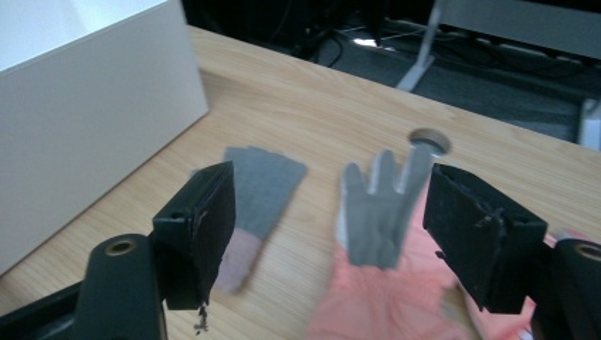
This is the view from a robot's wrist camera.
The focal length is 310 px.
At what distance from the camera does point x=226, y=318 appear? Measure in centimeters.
Approximately 23.6 centimeters.
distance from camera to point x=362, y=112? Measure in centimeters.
About 40.3 centimeters.
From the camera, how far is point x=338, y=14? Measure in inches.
About 71.0 inches from the camera.
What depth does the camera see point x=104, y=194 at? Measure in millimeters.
312 millimeters, roughly.
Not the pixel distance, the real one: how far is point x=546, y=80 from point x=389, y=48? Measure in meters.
It comes to 0.796 meters.
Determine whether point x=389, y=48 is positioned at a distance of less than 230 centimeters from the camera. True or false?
true
